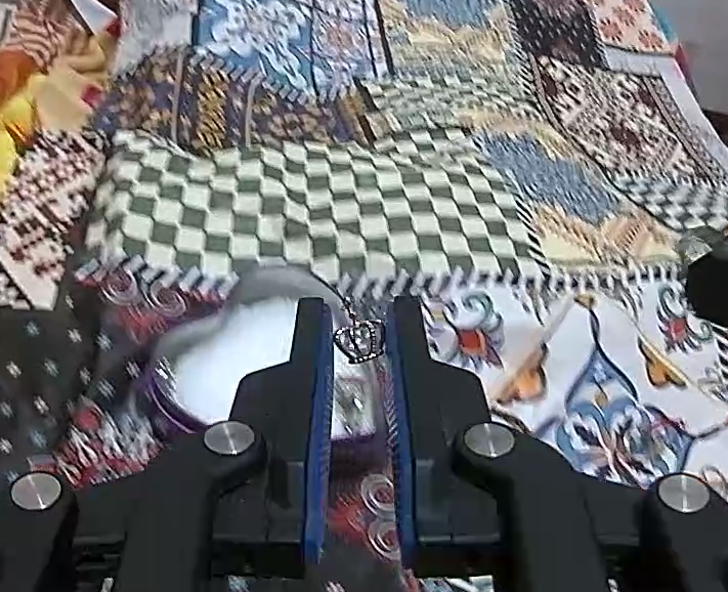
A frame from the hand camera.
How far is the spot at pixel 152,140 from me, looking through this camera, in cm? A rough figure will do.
37cm
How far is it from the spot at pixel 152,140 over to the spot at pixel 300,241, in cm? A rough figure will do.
12cm
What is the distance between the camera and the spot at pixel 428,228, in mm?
354mm
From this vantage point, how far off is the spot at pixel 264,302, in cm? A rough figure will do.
30cm
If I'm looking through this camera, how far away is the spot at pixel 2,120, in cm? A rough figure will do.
54cm
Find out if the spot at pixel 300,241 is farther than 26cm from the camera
yes
